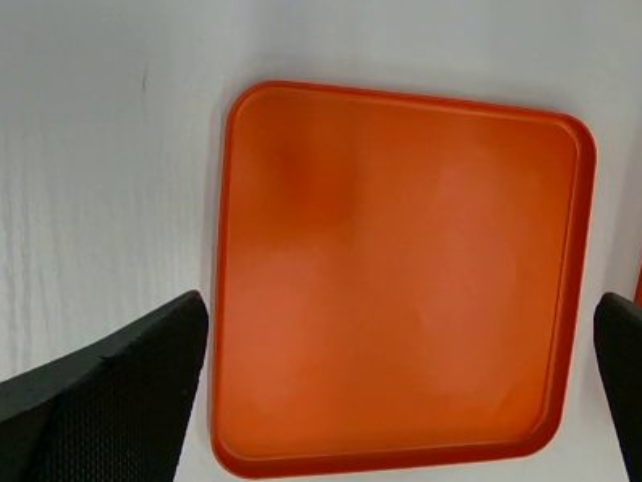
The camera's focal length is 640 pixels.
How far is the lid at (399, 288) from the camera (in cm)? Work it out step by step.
True size ≈ 18.8 cm
Edges: (386, 467), (414, 96)
Size in the image = √((414 - 386)² + (467 - 96)²) = 372 px
Distance = focal length · true size / size in the image = 640 · 18.8 / 372 = 32.3 cm
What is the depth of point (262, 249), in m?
0.290
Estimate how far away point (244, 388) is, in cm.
29.8
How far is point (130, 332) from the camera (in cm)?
11.8
